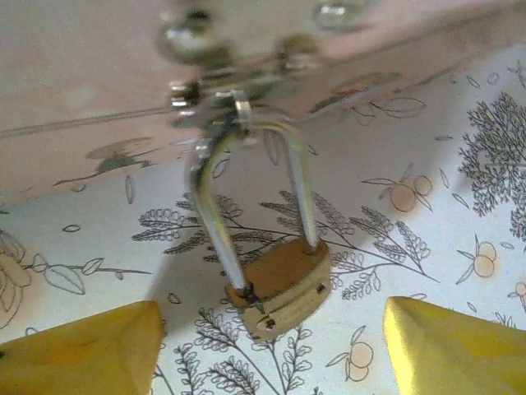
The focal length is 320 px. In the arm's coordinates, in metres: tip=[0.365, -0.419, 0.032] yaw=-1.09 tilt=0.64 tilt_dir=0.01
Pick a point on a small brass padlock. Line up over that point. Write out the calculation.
Small brass padlock: at (278, 290)
Going straight down, the gripper lands at: (271, 315)
Offset right in the picture ≈ 0.001 m
Offset up in the picture ≈ 0.007 m
Picture right, in the arm's axes = (cos(yaw), sin(yaw)) = (cos(-1.09), sin(-1.09)) = (0.462, -0.887)
Picture up, in the arm's axes = (-sin(yaw), cos(yaw)) = (0.887, 0.462)
Move = offset right * picture right + offset up * picture up = 0.001 * (0.462, -0.887) + 0.007 * (0.887, 0.462) = (0.007, 0.002) m
Target = tip + move = (0.365, -0.419) + (0.007, 0.002) = (0.372, -0.417) m
Length of the move = sqrt(0.007^2 + 0.002^2) = 0.007 m
Lined up to begin with (within 0.02 m)? 0.007 < 0.02, so yes
